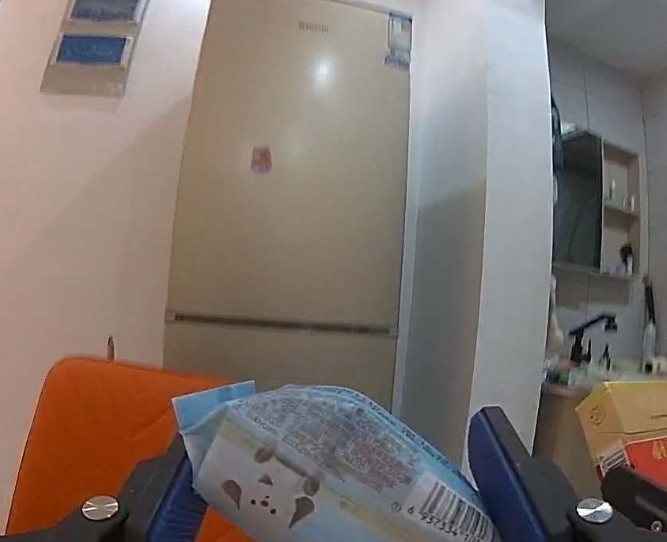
Along the viewing direction, how far away is point x=198, y=169? A rough figure will do.

Roughly 1015 millimetres

Compared with point x=254, y=320, is point x=608, y=439 farther from the camera? Write 1 for yes and 0 for no.

0

depth of point x=183, y=183
A rough figure will do.

Roughly 1007 millimetres

From where this photo was taken, how far away is point x=652, y=67? A rough figure will do.

Roughly 1918 millimetres

How far off is point x=335, y=373 from whoever took this picture? A rough figure will do.

Roughly 1062 millimetres

